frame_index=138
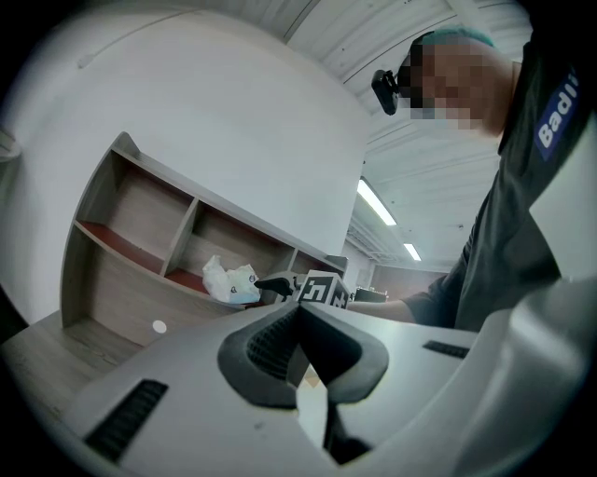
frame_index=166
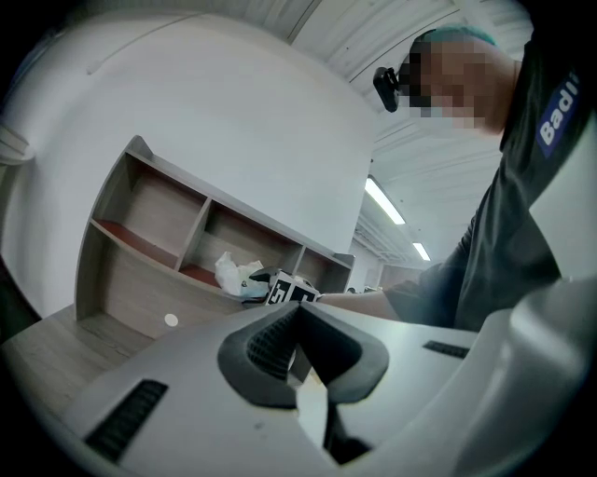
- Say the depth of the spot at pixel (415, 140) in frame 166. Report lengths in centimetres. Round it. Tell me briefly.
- Looking through the camera, the spot at pixel (415, 140) in frame 166 is about 115 cm away.
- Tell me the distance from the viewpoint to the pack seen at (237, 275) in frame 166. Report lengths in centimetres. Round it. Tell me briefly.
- The z-distance from the camera to the pack seen at (237, 275) in frame 166 is 34 cm.
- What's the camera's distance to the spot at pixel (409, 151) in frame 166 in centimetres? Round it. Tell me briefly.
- The distance from the camera to the spot at pixel (409, 151) in frame 166 is 132 cm.
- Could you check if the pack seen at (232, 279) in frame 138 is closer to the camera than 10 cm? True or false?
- false
